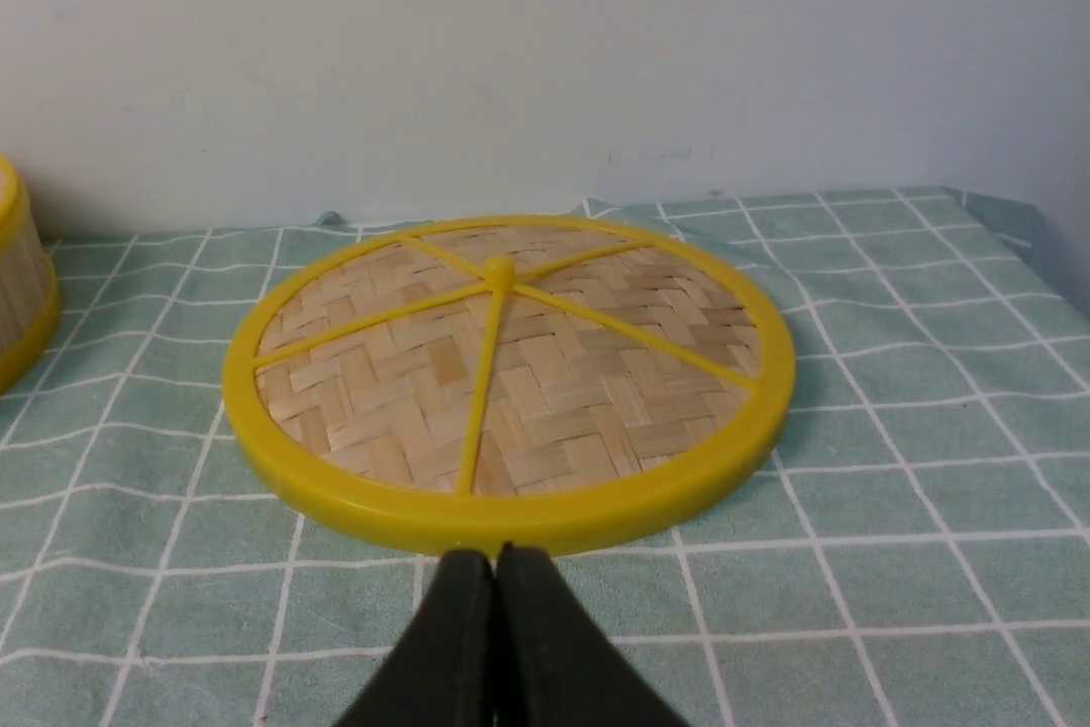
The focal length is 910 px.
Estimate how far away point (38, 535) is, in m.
0.354
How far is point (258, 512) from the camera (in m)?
0.358
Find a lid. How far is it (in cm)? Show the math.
Location: (505, 404)
Opposite edges: (224, 383), (793, 387)
Span in the image = √((793 − 224)² + (387 − 383)²) = 569 px
True span ≈ 23.9 cm
Depth = focal length × true span / span in the image = 910 × 23.9 / 569 = 38.2 cm
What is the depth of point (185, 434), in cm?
40.1
